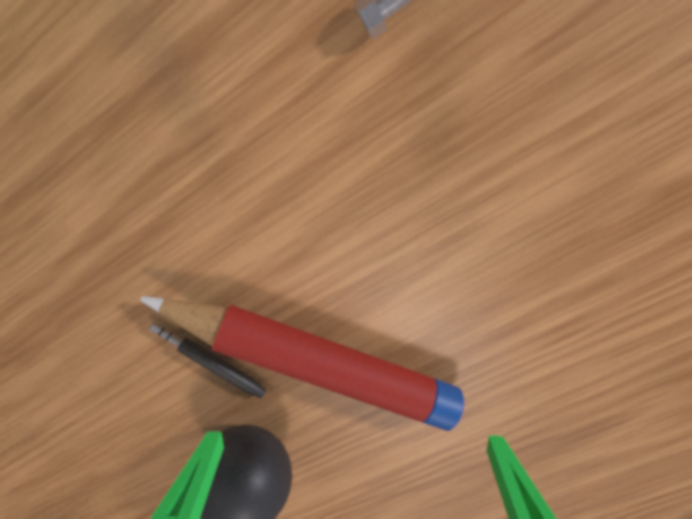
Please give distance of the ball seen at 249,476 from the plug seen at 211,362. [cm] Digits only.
4.6

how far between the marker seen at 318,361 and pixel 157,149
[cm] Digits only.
9.4

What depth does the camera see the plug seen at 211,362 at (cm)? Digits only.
18.5

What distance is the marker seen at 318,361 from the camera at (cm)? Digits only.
16.9

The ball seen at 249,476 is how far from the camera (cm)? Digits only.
17.4

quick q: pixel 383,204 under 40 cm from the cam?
Yes.

